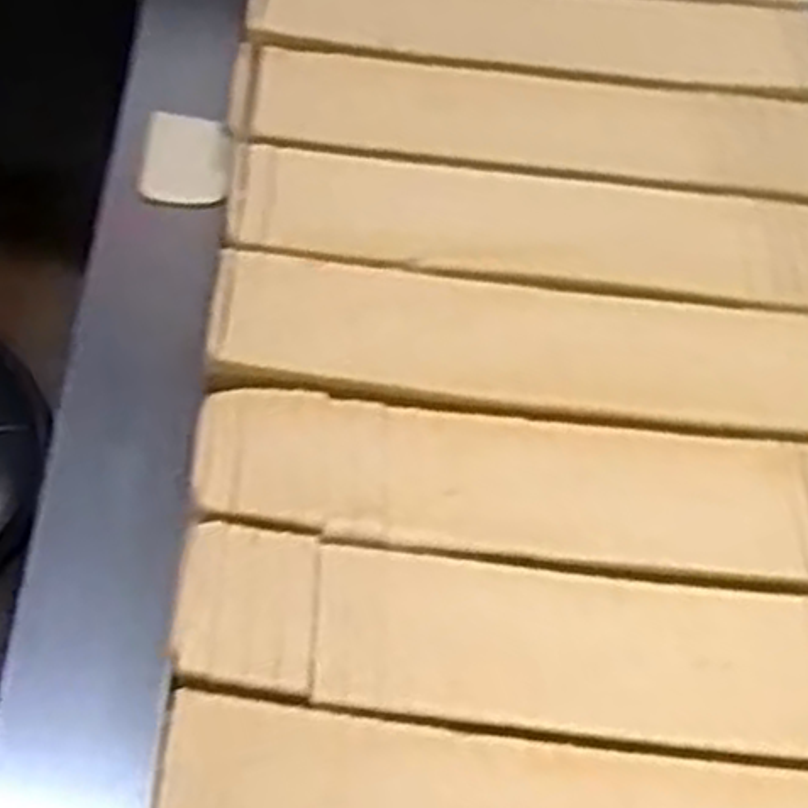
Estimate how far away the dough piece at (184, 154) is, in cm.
78.8
